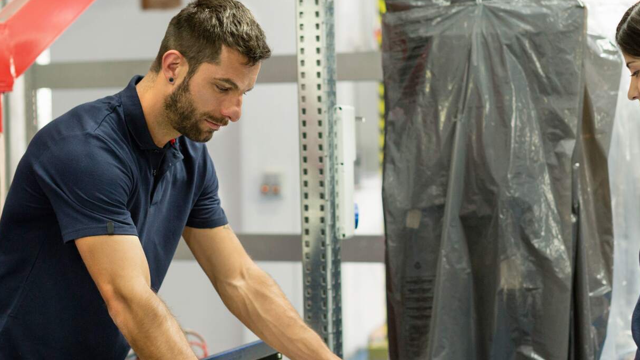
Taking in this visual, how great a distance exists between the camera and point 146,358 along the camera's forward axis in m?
1.73

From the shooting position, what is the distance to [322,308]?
2740 millimetres

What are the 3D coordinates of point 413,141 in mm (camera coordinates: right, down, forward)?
(302, -125, 2878)

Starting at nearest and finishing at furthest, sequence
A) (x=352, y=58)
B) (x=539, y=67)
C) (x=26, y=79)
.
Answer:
(x=539, y=67), (x=352, y=58), (x=26, y=79)

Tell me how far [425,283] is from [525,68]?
0.75 m

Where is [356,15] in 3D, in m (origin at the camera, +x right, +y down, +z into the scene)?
(0.29, -1.31, 7.09)

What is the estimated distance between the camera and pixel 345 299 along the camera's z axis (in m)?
6.69

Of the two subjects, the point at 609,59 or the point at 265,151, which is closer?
the point at 609,59

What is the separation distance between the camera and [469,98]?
2815 millimetres

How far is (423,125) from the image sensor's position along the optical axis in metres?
2.87

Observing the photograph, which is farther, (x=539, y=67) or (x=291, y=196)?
(x=291, y=196)

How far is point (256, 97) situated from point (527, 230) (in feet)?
12.3

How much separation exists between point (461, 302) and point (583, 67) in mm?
832

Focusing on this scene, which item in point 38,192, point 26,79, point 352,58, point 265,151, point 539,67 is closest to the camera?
point 38,192

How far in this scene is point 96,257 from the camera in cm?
174

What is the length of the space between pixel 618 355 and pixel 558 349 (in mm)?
875

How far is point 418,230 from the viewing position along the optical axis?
113 inches

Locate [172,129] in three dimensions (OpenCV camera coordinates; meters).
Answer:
(-0.32, -0.11, 1.97)

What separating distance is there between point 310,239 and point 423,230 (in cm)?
39

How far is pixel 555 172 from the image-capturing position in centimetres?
275

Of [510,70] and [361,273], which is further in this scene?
[361,273]

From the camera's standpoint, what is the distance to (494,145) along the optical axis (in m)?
2.78

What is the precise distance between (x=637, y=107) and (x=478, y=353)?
48.2 inches
